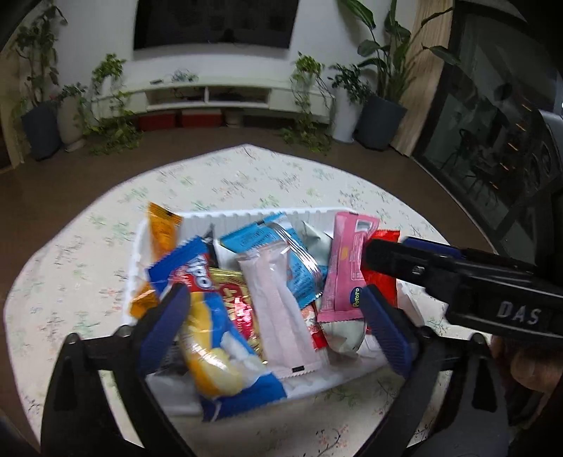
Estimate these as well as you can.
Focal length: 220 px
[request] What's the distance from my viewpoint to the spot at pixel column 147, row 70 in m?
[reply] 1.3 m
[request] Which is nearest the camera out of the spot at pixel column 451, row 242 and the spot at pixel column 380, row 259?
[reply] the spot at pixel column 380, row 259
[request] Looking at this photo, what's the depth of the spot at pixel column 433, row 129 in m?
[reply] 1.9 m
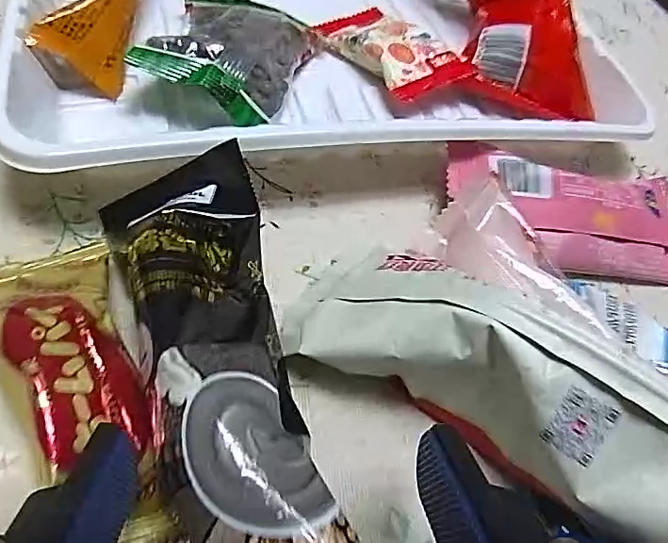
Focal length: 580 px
[request] What's the distance from my viewpoint to the spot at pixel column 312, row 11 in m?
[reply] 0.3 m
[request] Which is nearest the camera out of the spot at pixel column 301, row 321 and the spot at pixel column 353, row 240?
[reply] the spot at pixel column 301, row 321
[request] Looking at this photo, what's the depth of the spot at pixel column 44, row 10 in m?
[reply] 0.2 m
